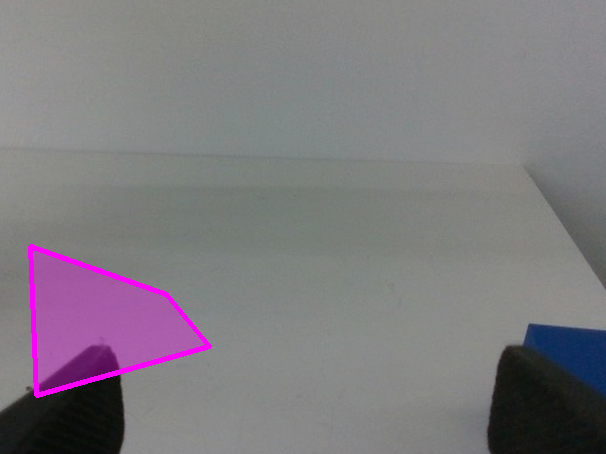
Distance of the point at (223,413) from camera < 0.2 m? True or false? false
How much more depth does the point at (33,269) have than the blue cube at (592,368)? 0.157 m behind.
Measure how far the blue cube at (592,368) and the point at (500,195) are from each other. 0.323 m or so.
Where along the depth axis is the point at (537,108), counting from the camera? Somewhere near 0.613 m.
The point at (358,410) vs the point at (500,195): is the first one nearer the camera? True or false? true
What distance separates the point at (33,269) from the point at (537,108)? Estimated: 0.485 m.
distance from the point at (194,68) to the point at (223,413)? Estimated: 0.376 m.
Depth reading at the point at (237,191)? Roughly 0.570 m from the viewpoint.
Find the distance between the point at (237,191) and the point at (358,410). They're about 0.280 m apart.
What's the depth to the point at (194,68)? Estimated at 0.600 m.
